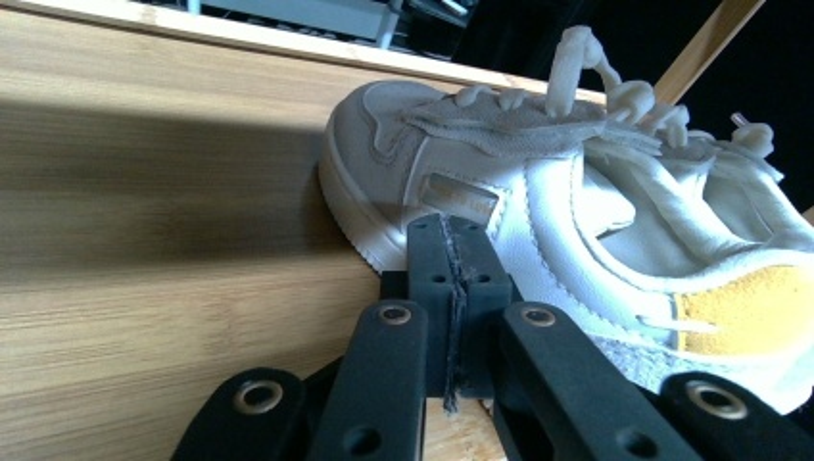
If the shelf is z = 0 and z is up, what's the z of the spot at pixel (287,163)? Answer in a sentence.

Relative to the shelf, the height of the spot at pixel (287,163) is 0 millimetres.

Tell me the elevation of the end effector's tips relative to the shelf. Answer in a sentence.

To bring its tips level with the shelf, the hand must descend 34 millimetres.

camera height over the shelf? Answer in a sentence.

The camera is 106 millimetres above the shelf.

